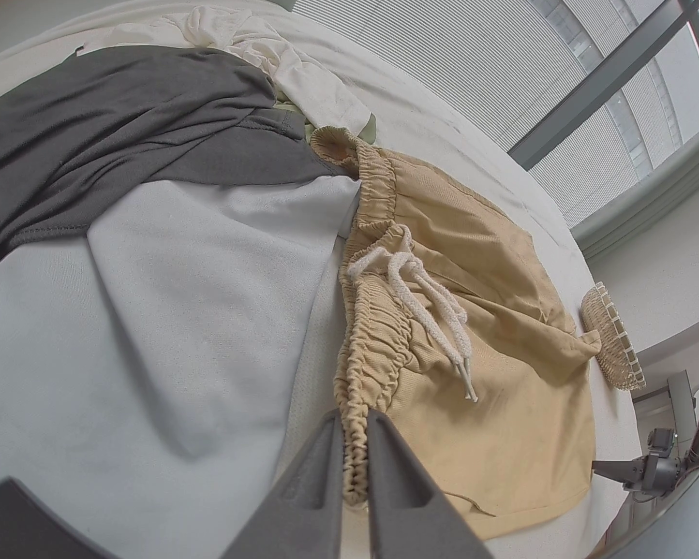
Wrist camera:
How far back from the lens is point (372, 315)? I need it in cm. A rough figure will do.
About 11 centimeters.

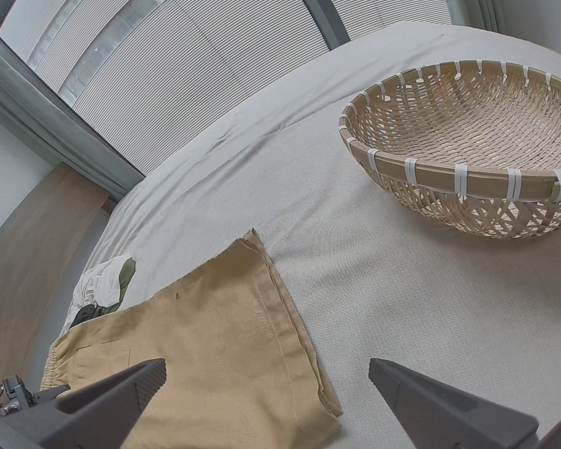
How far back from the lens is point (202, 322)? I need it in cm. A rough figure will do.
About 24 centimeters.

